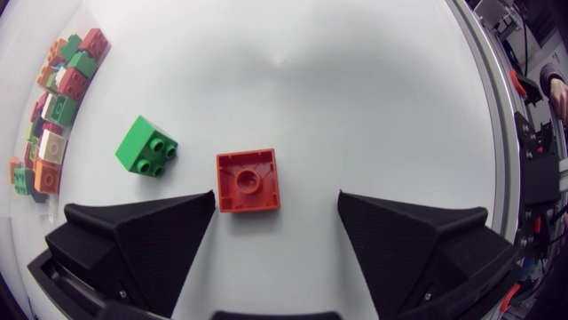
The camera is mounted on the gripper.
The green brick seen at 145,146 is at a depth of 10.1 centimetres.
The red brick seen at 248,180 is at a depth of 11.3 centimetres.
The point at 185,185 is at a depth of 12.4 centimetres.
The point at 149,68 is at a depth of 15.1 centimetres.
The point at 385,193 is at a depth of 11.9 centimetres.
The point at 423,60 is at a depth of 14.6 centimetres.
